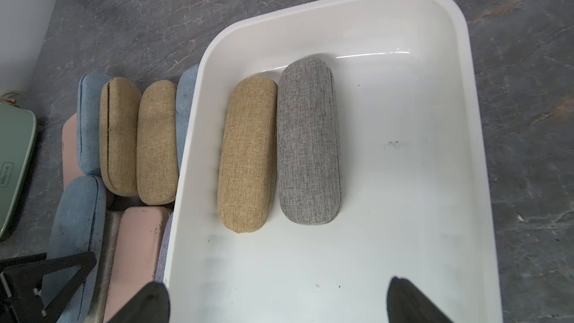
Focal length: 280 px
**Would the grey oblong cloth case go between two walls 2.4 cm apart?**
No

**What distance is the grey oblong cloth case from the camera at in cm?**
25.7

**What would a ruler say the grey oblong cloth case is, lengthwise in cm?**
15.7

